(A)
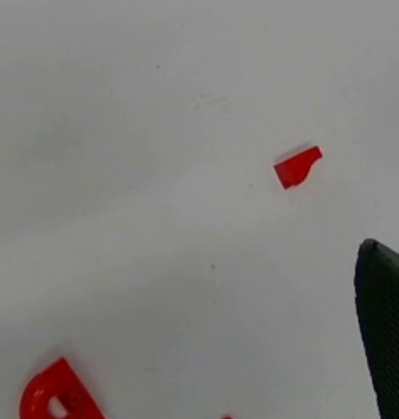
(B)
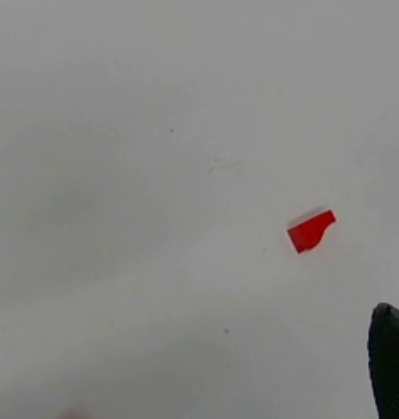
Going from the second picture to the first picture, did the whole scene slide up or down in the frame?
up

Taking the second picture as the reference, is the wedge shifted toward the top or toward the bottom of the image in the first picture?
toward the top

